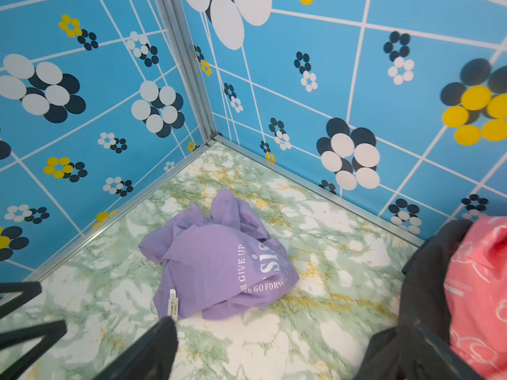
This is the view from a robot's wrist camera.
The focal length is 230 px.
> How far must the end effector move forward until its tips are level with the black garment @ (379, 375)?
120mm.
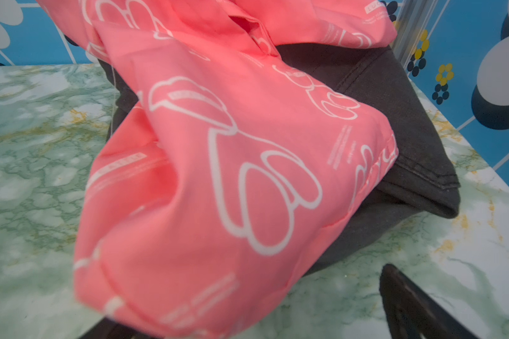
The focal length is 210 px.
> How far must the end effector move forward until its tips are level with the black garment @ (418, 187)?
63mm.
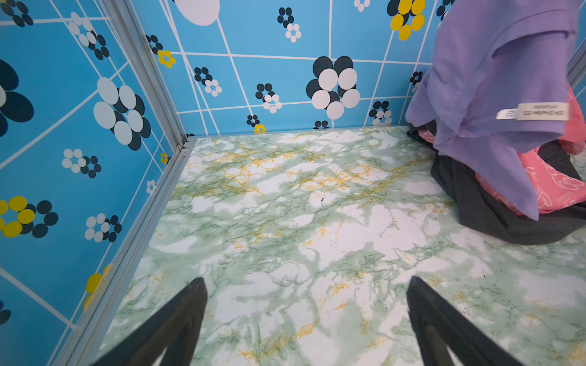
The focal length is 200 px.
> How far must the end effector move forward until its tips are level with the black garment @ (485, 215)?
233mm.
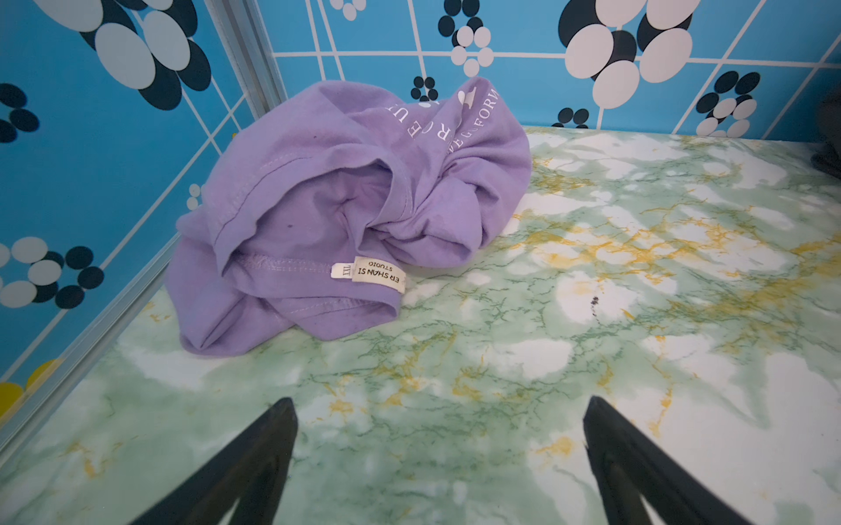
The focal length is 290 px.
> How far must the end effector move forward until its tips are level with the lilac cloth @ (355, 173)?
136mm.
